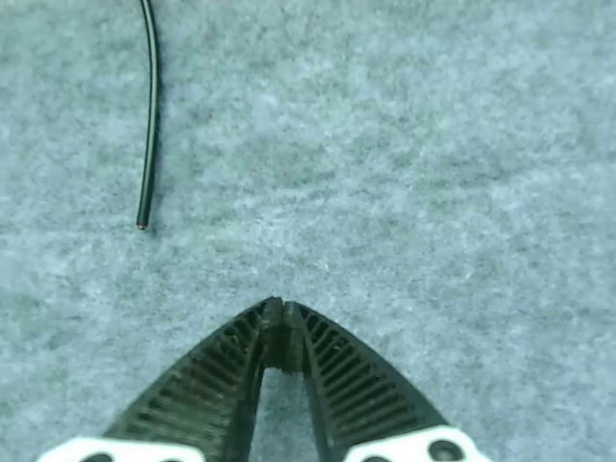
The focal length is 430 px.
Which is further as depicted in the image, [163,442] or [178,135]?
[178,135]

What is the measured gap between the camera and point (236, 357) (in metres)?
0.098

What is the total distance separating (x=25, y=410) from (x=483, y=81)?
17.0cm

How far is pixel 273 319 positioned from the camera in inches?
4.34

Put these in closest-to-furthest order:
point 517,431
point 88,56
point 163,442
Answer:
point 163,442 < point 517,431 < point 88,56

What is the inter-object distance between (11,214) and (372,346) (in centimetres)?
12.0

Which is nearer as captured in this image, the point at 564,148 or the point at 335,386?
the point at 335,386

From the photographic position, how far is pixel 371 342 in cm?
12.5

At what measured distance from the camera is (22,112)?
0.464ft

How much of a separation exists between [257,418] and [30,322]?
0.247ft

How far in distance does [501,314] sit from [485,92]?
6.6 centimetres

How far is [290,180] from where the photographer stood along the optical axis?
0.436ft

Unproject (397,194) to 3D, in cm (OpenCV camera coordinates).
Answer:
(2.4, -1.1, 13.0)

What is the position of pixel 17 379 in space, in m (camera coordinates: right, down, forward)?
(-0.090, 0.044, 0.130)

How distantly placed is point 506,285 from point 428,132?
0.050m

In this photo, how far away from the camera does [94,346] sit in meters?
0.130

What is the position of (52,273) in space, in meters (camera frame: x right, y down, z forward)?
(-0.082, 0.013, 0.134)

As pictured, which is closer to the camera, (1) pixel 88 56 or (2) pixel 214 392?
(2) pixel 214 392

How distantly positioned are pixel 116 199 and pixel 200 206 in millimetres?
27

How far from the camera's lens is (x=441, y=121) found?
0.434 feet

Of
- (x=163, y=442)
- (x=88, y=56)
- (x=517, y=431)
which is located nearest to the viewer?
(x=163, y=442)

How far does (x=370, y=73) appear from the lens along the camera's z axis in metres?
0.136

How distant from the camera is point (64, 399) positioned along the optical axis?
0.129 meters
